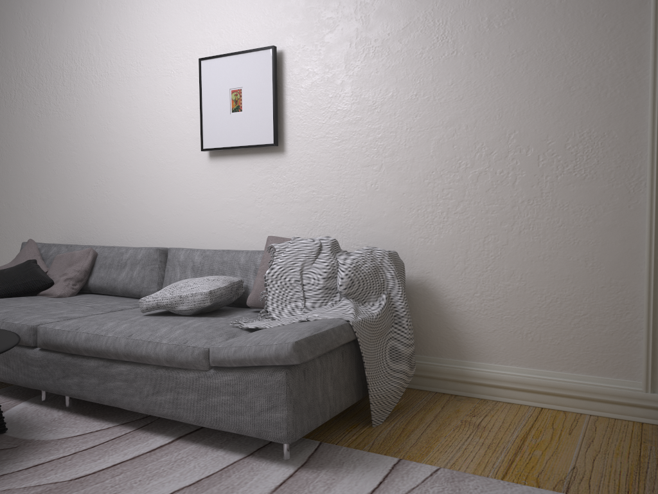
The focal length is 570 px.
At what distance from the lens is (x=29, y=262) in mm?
3719

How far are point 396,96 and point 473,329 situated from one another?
1.29m

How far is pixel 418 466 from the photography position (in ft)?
6.94

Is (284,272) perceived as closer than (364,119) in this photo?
Yes

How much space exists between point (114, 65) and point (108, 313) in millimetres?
1986

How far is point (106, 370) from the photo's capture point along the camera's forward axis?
2.51m

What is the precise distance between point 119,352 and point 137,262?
3.79ft

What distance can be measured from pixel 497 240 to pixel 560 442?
0.97 meters

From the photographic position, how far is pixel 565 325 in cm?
270

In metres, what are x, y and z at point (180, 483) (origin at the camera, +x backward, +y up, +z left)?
(-2.00, -0.83, 0.60)

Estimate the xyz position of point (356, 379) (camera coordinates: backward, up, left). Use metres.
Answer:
(-2.54, -0.59, -0.02)

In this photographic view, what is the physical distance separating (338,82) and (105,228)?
213 centimetres

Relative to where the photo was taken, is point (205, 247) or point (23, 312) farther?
point (205, 247)

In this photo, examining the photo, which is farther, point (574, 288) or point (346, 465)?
point (574, 288)

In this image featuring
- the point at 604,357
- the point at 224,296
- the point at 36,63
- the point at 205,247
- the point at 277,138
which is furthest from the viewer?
the point at 36,63

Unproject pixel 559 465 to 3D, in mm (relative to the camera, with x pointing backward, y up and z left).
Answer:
(-2138, -817, -780)

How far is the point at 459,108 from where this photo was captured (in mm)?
2870

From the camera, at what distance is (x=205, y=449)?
90.1 inches

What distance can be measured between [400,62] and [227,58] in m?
1.12

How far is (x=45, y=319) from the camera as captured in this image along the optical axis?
287 centimetres

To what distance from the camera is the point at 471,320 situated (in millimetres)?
2910

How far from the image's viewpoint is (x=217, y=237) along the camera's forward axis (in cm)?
367

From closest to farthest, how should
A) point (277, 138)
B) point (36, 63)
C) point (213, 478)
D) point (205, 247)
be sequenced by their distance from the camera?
point (213, 478), point (277, 138), point (205, 247), point (36, 63)
